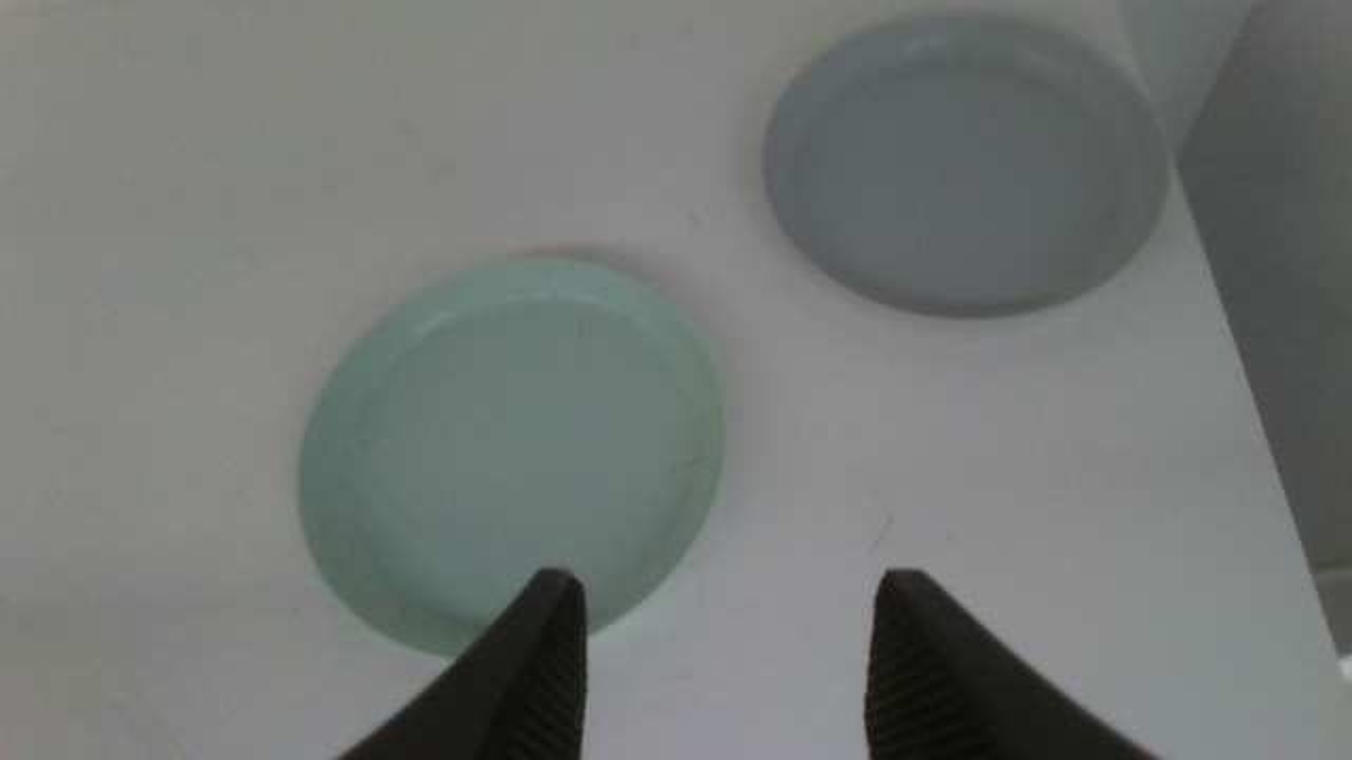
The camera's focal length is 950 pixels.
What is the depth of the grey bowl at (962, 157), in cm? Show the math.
True size ≈ 18.7 cm
Edge pixels: (763, 164), (1167, 164)
Size in the image = 1167 - 763 = 404 px
Depth = focal length × true size / size in the image = 950 × 18.7 / 404 = 44.0 cm
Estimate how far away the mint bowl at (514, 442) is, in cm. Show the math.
True size ≈ 18.6 cm
Edge pixels: (298, 491), (722, 415)
Size in the image = √((722 - 298)² + (491 - 415)²) = 431 px
Depth = focal length × true size / size in the image = 950 × 18.6 / 431 = 41.0 cm
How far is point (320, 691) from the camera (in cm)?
38.8
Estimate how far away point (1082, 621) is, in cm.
37.1
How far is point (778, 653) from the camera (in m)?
0.376
